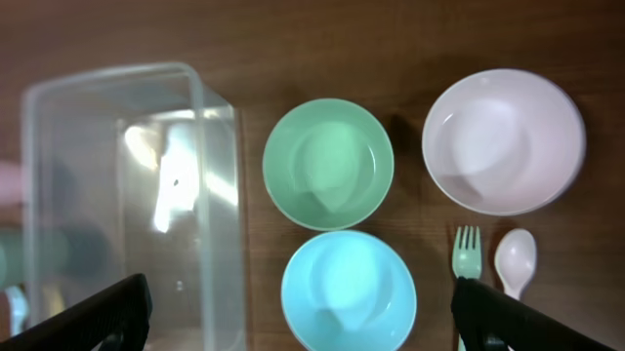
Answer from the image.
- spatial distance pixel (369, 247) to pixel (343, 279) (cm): 4
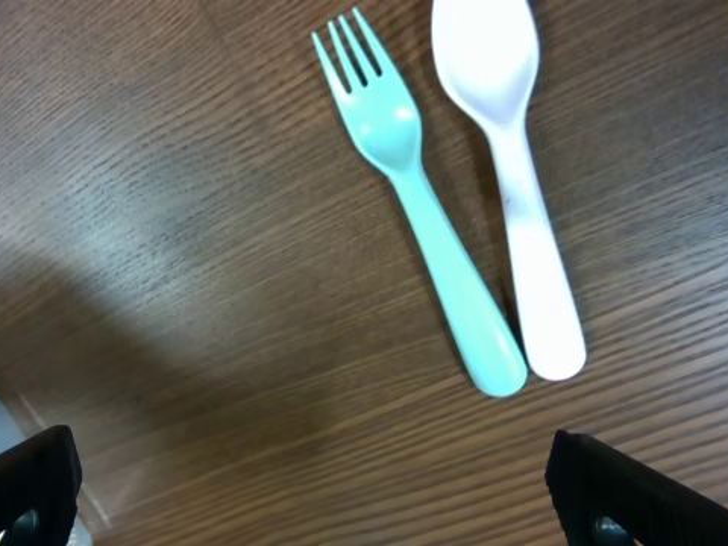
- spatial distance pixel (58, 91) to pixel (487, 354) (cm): 21
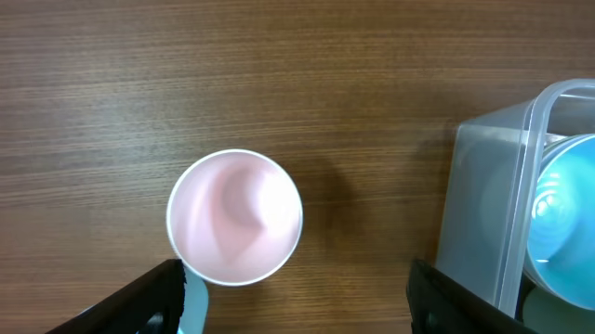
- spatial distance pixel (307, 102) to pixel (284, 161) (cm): 5
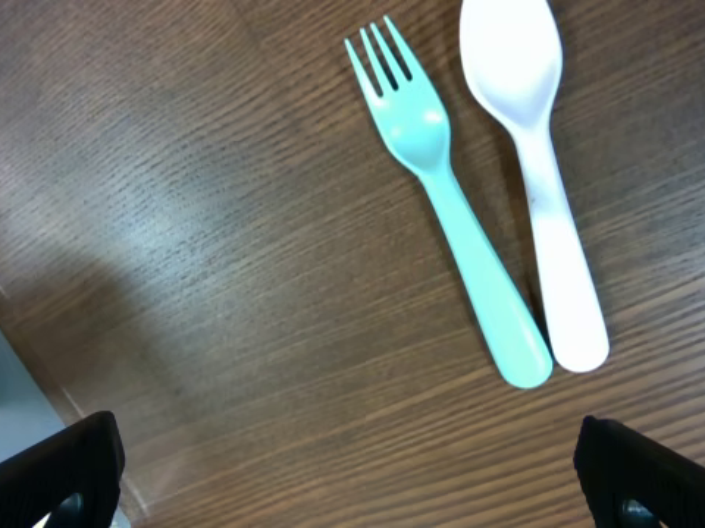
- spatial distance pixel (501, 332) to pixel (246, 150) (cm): 13
